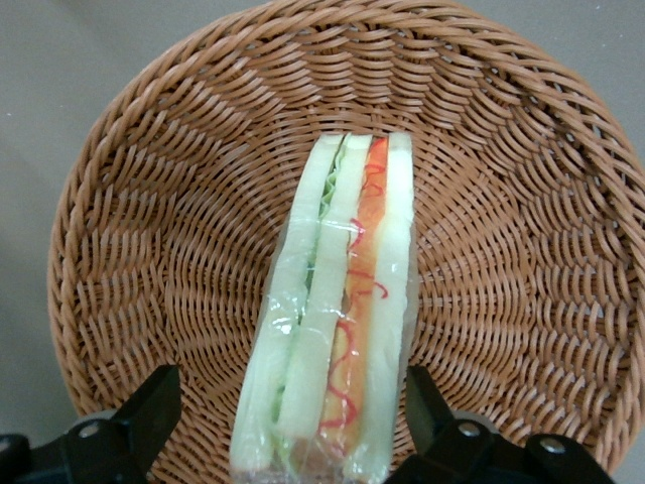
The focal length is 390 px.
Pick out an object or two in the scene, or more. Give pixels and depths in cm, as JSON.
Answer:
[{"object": "sandwich", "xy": [343, 292], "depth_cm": 13.8}]

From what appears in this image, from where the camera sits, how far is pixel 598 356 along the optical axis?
0.191 meters

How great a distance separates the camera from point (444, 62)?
0.565ft

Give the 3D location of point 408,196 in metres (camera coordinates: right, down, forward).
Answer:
(0.035, -0.021, 0.163)

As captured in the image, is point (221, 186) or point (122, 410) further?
point (221, 186)

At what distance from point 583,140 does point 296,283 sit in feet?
0.431

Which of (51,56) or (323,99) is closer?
(323,99)

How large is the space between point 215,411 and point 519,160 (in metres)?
0.227

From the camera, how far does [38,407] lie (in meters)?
0.273

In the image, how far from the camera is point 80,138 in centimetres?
23.8

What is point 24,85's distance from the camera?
0.772ft

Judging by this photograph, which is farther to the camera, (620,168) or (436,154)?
(436,154)

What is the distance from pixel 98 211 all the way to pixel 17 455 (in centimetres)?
12.6

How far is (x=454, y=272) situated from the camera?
0.216 m

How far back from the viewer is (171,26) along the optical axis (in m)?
0.223

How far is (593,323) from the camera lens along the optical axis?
7.50 inches

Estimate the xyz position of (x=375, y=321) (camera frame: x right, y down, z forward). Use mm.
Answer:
(17, 25, 133)

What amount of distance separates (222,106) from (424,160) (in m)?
0.109
